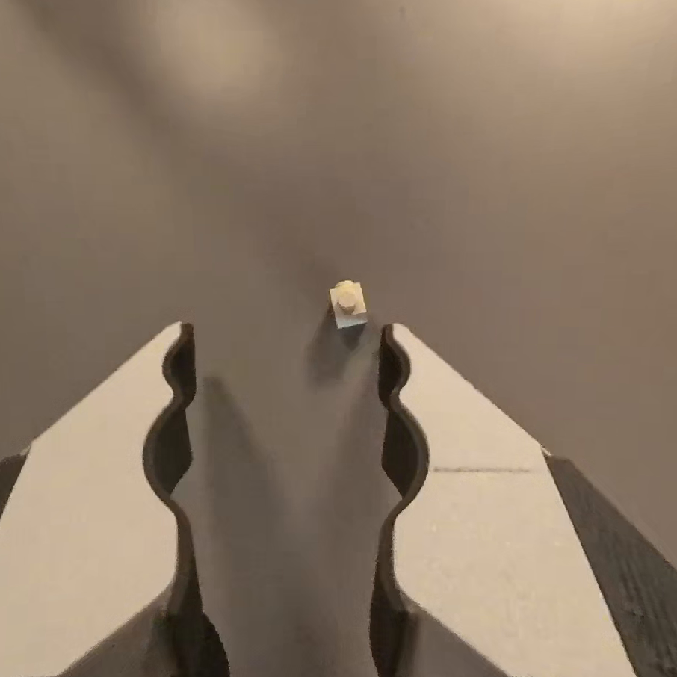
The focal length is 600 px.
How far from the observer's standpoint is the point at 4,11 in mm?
193

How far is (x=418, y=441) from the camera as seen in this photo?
9.7cm

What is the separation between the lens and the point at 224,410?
0.157m

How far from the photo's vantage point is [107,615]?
65mm

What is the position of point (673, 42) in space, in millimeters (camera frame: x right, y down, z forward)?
(87, -76, 174)

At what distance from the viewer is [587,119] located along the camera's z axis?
0.171 metres

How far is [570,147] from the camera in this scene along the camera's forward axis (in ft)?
0.554

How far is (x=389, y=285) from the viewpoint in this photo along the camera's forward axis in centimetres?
16.3

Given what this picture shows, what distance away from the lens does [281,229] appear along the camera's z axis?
169 millimetres

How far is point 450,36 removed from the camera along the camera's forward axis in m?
0.180

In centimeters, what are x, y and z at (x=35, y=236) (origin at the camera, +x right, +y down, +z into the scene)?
(-9.0, -2.9, 17.3)
